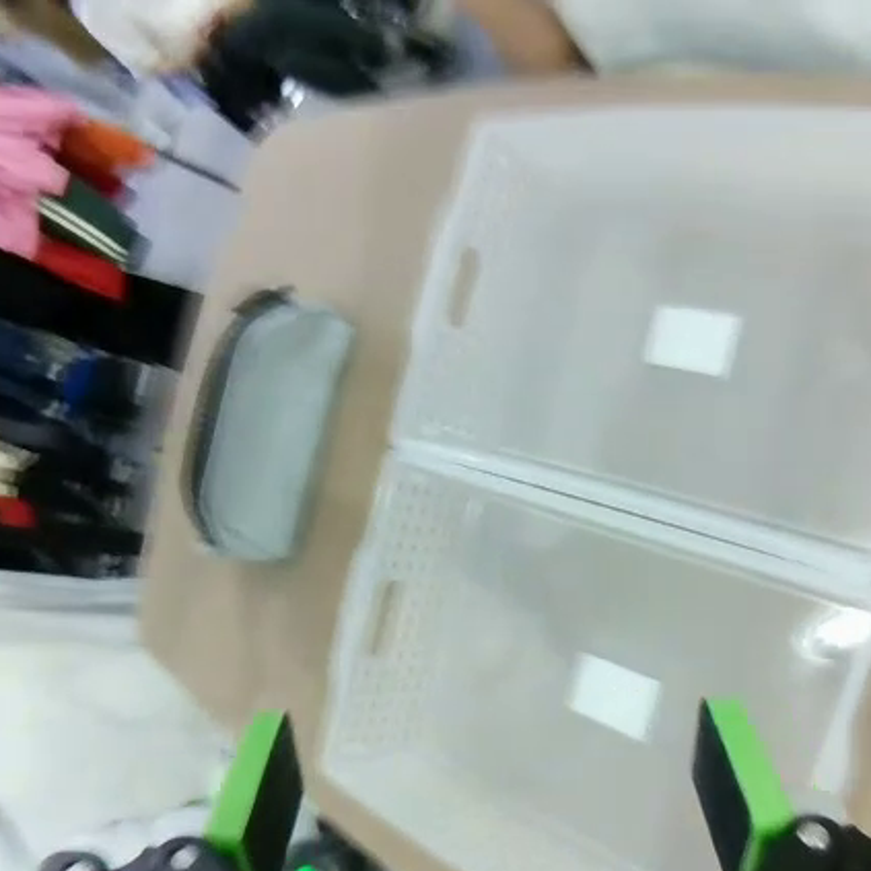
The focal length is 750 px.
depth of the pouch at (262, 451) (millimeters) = 584
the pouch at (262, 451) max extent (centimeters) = 21.0
